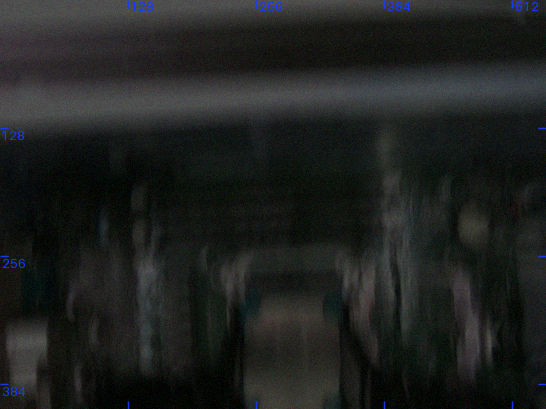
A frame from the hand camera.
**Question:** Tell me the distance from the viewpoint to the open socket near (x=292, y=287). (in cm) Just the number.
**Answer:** 21.0

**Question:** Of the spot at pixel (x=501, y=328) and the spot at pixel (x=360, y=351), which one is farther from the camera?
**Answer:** spot at pixel (x=501, y=328)

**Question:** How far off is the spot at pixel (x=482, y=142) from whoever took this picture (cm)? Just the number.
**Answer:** 16.6

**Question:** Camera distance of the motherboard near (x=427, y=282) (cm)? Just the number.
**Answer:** 21.4

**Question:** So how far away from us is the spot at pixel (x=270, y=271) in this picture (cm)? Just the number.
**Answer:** 21.2

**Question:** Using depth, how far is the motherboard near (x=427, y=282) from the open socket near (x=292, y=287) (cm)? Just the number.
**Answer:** 8.6

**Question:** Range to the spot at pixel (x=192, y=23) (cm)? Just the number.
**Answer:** 6.2

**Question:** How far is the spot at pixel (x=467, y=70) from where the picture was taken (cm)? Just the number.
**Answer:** 6.4

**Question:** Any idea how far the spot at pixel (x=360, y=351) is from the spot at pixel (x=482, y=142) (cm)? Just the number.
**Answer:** 11.7

